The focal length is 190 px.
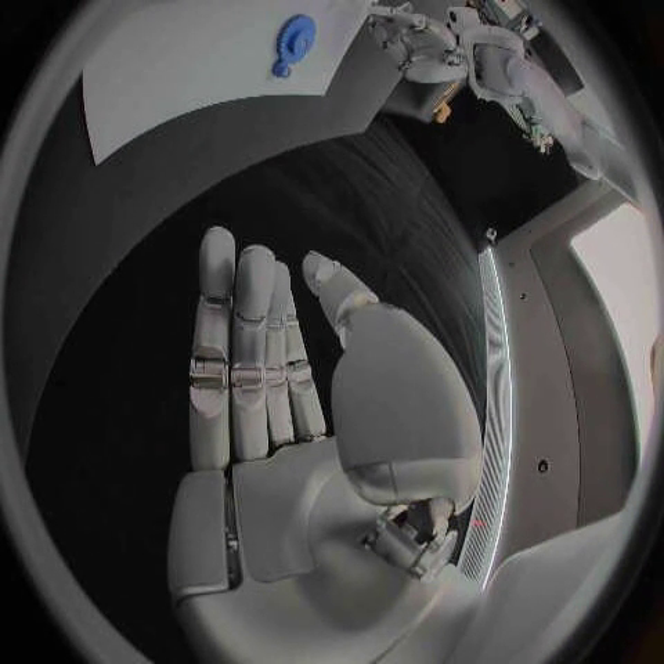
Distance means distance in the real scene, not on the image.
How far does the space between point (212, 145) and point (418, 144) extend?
2.484 metres

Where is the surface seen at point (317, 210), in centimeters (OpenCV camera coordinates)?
(-4.1, -43.7, 77.3)

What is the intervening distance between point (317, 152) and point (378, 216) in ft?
1.490

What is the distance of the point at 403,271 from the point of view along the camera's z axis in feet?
3.293

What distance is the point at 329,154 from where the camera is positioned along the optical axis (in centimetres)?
90.0

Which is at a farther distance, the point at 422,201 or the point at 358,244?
the point at 422,201

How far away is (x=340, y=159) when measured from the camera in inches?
36.81

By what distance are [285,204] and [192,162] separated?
57.3 cm

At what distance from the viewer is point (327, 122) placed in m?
0.361

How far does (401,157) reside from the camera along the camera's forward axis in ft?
4.581

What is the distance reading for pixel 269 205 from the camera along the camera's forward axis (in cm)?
65.7

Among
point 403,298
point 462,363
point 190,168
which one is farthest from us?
point 462,363

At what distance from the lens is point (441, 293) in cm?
120.7

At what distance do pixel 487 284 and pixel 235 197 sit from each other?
106.12 inches

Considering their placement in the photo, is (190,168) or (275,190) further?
(275,190)

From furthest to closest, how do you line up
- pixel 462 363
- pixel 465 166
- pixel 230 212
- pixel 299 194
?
pixel 465 166, pixel 462 363, pixel 299 194, pixel 230 212

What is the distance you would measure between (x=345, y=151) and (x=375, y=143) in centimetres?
49.0

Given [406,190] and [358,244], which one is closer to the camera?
[358,244]

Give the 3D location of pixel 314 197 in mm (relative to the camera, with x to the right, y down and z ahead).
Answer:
(-55, -502, 781)

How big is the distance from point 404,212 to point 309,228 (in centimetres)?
83.1

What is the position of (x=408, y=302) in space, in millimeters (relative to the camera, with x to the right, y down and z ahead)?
(456, -134, 976)

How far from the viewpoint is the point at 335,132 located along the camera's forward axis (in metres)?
0.431

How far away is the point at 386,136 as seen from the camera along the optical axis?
136.1 cm
